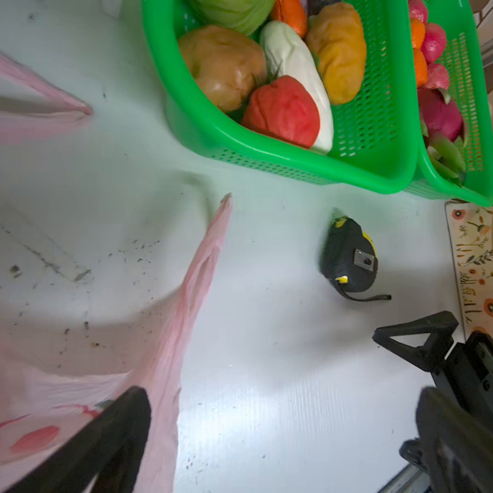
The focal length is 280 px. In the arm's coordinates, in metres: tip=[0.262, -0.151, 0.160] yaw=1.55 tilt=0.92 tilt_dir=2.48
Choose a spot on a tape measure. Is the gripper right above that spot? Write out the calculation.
Tape measure: pixel (349, 261)
Where the gripper would land: (177, 364)
Error right in the picture: about 0.178 m
Error up in the picture: about 0.082 m
Picture right, in the arm's axes = (cos(yaw), sin(yaw)) = (cos(1.55), sin(1.55)) = (0.021, 1.000)
Picture up, in the arm's axes = (-sin(yaw), cos(yaw)) = (-1.000, 0.021)
Move = error right * picture right + error up * picture up = 0.178 * (0.021, 1.000) + 0.082 * (-1.000, 0.021) = (-0.078, 0.180) m
New position = tip + move = (0.262, -0.151) + (-0.078, 0.180) = (0.184, 0.029) m
Length of the move = sqrt((-0.078)^2 + 0.180^2) = 0.196 m
Lined up (within 0.02 m)? 0.196 >= 0.02, so no
